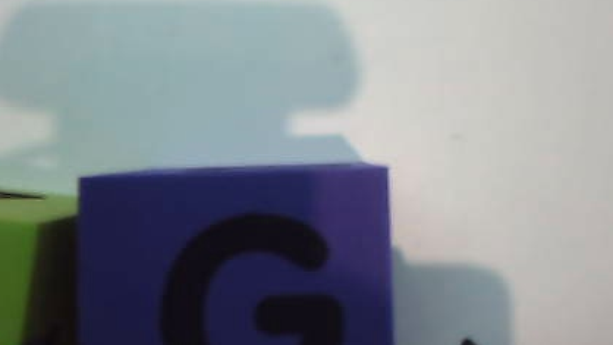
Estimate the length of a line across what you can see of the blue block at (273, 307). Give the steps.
Real size ≈ 4.4 cm
Opposite edges: (79, 312), (390, 305)
Size in pixels = √((390 − 79)² + (312 − 305)²) = 311 px
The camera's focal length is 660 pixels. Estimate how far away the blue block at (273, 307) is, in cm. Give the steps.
Distance from the camera = focal length × real size ÷ size in pixels = 660 × 4.4 ÷ 311 = 9.3 cm
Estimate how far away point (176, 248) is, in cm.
9.6
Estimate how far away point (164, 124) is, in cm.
15.5
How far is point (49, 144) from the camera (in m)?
0.155
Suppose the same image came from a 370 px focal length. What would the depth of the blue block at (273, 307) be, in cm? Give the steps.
Distance from the camera = focal length × real size ÷ size in pixels = 370 × 4.4 ÷ 311 = 5.2 cm
